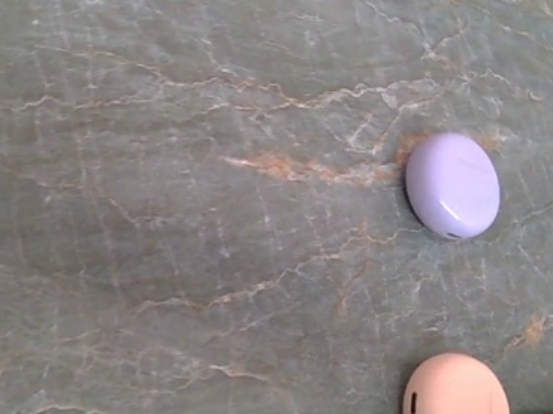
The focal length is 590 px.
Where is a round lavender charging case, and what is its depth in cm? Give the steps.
Location: (452, 183)
Endpoints: (452, 133), (452, 238)
Apparent size = 238 - 133 = 105 px
True size ≈ 4.7 cm
Depth = focal length × true size / apparent size = 590 × 4.7 / 105 = 26.4 cm
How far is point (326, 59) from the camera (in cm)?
26.2
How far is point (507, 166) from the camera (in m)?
0.311
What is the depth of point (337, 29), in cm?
27.0
